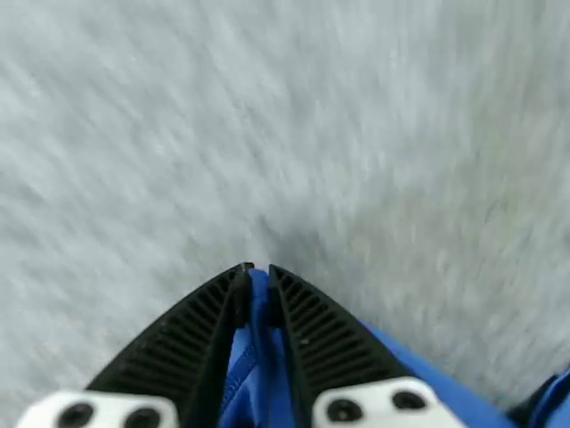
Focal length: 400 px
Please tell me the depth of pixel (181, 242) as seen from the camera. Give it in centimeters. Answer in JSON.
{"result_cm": 14}
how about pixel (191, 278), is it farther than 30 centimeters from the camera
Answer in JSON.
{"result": false}
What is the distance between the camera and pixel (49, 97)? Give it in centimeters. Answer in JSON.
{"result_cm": 12}
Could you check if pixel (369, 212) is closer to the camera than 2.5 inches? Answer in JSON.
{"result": false}
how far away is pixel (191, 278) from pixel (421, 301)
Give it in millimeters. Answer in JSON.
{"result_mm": 92}
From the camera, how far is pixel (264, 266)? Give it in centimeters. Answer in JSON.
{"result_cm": 15}
